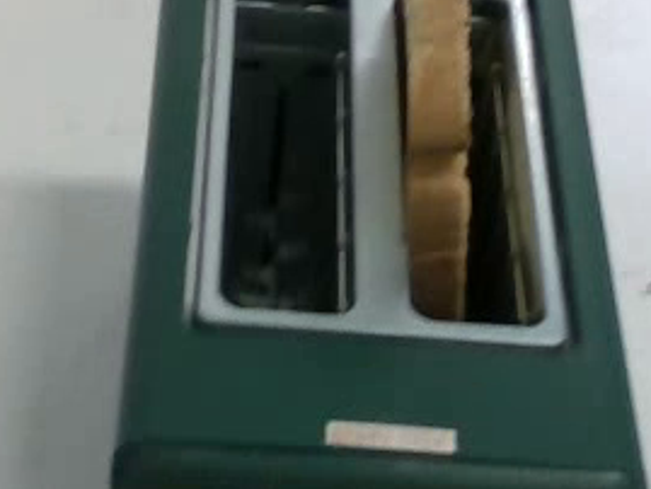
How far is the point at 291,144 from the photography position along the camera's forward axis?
50.0 centimetres

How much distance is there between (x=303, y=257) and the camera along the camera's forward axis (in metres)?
0.489

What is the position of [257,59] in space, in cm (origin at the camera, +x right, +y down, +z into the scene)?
(-2.2, -5.9, 47.6)

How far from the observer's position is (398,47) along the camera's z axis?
1.450 feet

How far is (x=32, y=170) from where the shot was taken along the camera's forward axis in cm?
61.5

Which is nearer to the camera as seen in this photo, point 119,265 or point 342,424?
point 342,424

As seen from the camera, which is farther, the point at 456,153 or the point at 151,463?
the point at 456,153

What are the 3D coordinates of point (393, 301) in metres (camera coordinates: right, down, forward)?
(0.017, 0.014, 0.371)

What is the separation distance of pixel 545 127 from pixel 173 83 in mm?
108

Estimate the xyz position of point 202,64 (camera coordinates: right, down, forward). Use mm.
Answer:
(-36, -52, 428)

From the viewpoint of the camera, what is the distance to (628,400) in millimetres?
360

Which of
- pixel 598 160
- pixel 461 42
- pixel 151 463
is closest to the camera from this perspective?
pixel 151 463

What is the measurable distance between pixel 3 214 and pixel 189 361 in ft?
0.873

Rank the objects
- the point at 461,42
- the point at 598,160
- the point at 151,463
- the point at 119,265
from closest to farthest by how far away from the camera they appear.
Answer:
the point at 151,463 → the point at 461,42 → the point at 119,265 → the point at 598,160

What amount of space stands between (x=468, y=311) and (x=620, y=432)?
108 millimetres

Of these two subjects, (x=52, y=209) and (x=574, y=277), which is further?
(x=52, y=209)

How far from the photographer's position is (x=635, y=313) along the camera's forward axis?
1.950 ft

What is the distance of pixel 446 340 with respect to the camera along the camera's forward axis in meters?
0.365

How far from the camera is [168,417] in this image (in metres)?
0.341

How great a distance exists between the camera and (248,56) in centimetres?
47.6

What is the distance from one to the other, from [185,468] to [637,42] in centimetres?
44.0

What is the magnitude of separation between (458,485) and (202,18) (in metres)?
0.173

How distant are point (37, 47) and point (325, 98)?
227mm
